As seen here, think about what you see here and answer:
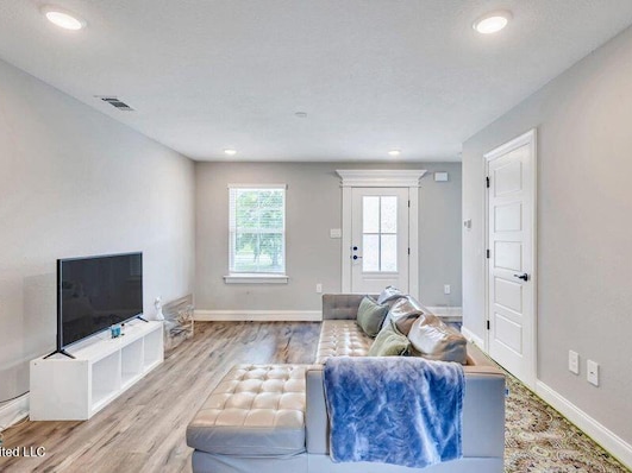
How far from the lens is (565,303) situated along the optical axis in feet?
7.49

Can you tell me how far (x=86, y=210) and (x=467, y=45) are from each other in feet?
10.4

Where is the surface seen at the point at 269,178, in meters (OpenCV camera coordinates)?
(-0.68, -0.86, 5.17)

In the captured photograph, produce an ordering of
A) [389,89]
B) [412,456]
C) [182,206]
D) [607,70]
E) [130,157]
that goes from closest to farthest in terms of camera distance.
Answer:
[412,456] < [607,70] < [389,89] < [130,157] < [182,206]

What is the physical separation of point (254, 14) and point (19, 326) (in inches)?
99.4

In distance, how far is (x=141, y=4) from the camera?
1690 millimetres

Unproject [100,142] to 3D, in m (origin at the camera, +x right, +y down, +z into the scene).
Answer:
(-1.95, -0.86, 3.20)

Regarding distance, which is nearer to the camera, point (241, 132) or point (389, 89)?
point (389, 89)

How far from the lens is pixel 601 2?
5.23 ft

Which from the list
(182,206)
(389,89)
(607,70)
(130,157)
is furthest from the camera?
(182,206)

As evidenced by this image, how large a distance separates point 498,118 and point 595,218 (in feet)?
4.97

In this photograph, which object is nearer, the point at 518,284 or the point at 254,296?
the point at 518,284

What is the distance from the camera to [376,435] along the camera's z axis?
1.57 metres

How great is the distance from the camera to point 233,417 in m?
1.68

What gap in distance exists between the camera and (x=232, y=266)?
5.24 m

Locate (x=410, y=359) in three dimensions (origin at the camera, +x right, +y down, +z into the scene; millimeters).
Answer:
(456, 594, 1638)

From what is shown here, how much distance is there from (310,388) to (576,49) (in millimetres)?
2462

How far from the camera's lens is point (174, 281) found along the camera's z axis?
14.9 feet

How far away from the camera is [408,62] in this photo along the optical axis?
2165 mm

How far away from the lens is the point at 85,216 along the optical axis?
301cm

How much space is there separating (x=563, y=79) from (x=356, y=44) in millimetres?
1496

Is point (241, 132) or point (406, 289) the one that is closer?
point (241, 132)

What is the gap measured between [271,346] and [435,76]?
10.5 ft
